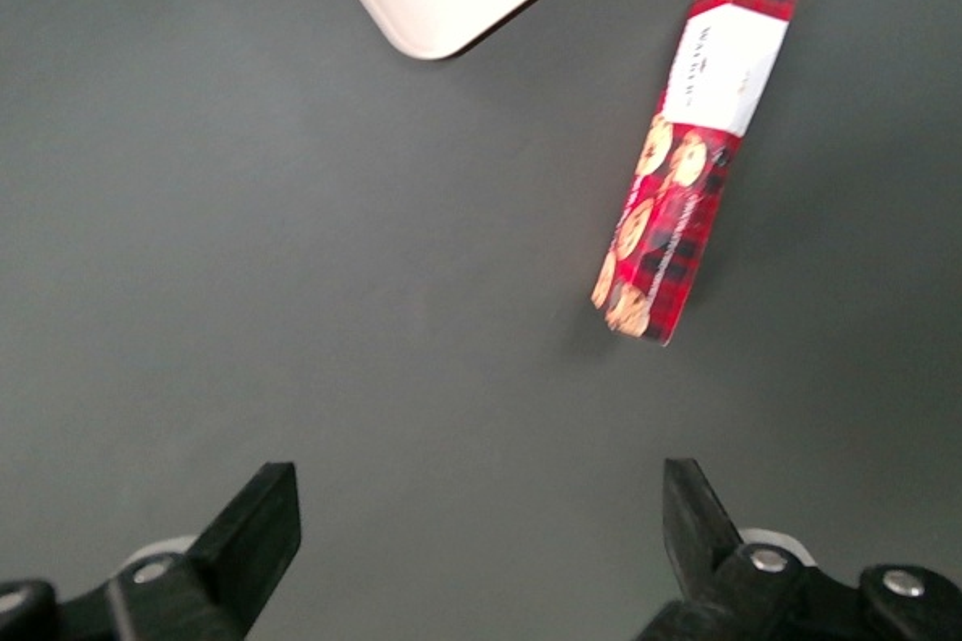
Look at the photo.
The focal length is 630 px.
Going 7 inches along the direction the fingers point: short of the box near <696, 156> still?
(A) No
(B) Yes
Answer: B
Measure how far the box near <696, 156> sits above or below the gripper's centerline in the wrist view.
(A) up 3 inches
(B) down 3 inches
Answer: A
Which way should I jog the tool to line it up with the box near <696, 156>, left or right?
(A) left
(B) right
Answer: B
